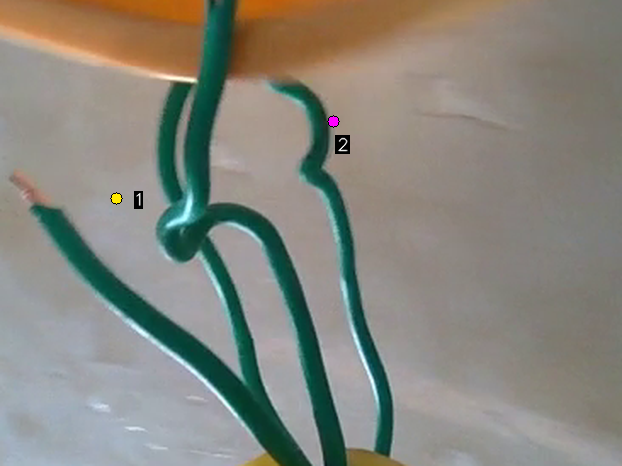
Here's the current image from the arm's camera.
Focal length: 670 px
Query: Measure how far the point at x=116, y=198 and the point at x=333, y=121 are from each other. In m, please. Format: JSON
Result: {"result_m": 0.062}
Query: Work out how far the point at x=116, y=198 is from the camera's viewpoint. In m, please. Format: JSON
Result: {"result_m": 0.164}
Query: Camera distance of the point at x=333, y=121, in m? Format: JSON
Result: {"result_m": 0.133}
